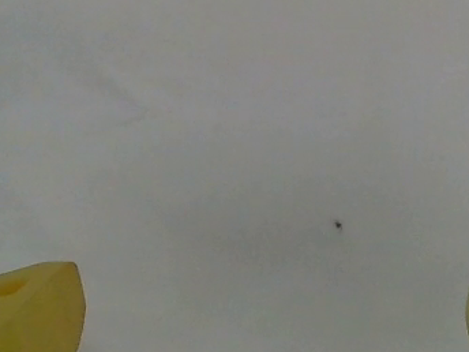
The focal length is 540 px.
Tell me the sideways distance I'd have to cover to line up with the white sheet @ x=271, y=44. Tell me briefly.
Best guess: 1 mm to the left.
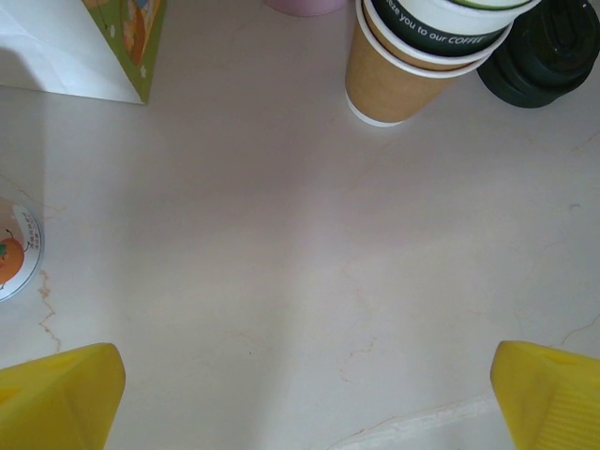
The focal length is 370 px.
Tell me the sideways distance I'd have to cover to line up with the small round foil-like disc. Tell me briefly.
Best guess: 175 mm to the left.
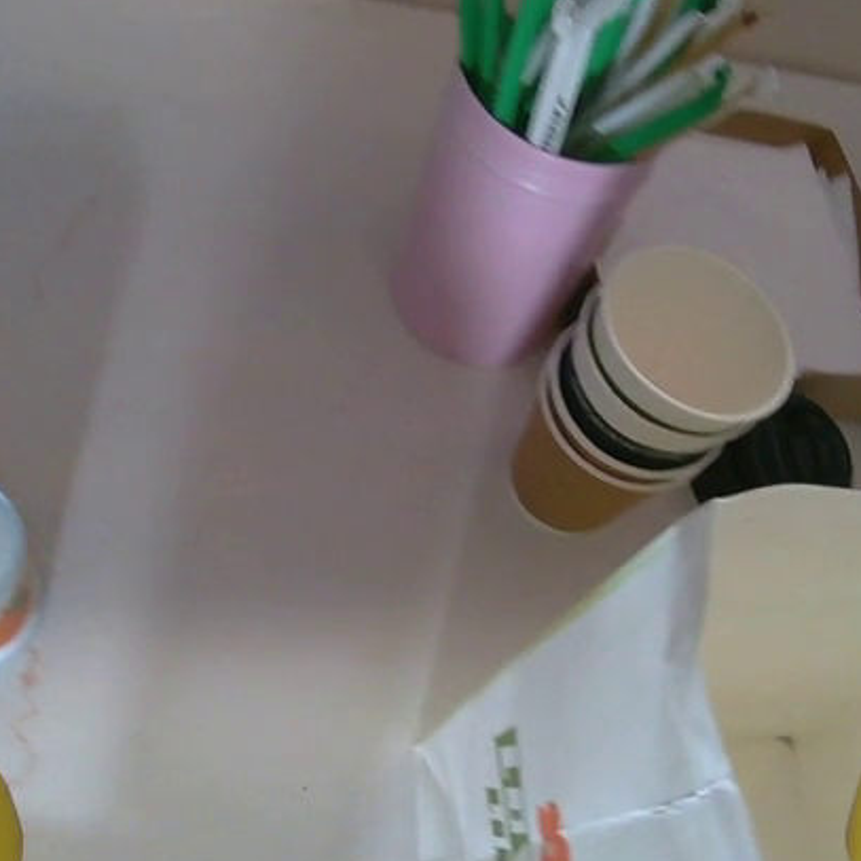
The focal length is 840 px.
Tell me the sideways distance I'd have to cover to line up with the takeout coffee @ x=771, y=447. Tell me briefly.
Best guess: 193 mm to the right.
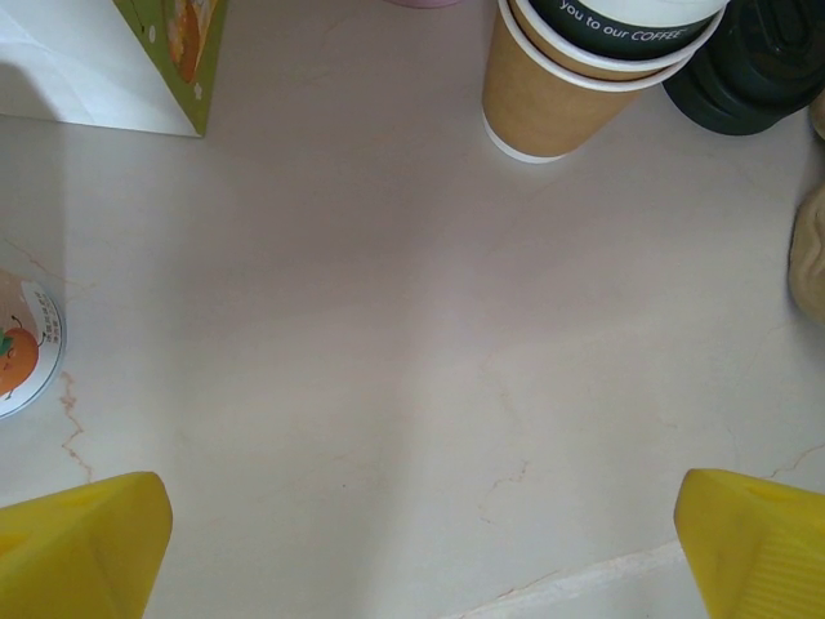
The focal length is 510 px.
Tell me the sideways distance I'd have to cover to line up with the small sealed tub @ x=16, y=346. Tell me briefly.
Best guess: 171 mm to the left.
